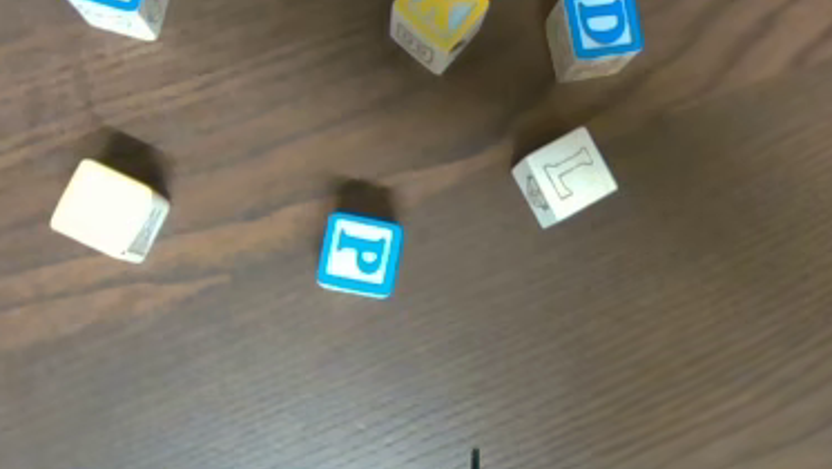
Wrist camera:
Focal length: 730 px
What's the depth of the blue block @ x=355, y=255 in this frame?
29 centimetres
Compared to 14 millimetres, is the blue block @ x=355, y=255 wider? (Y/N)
Y
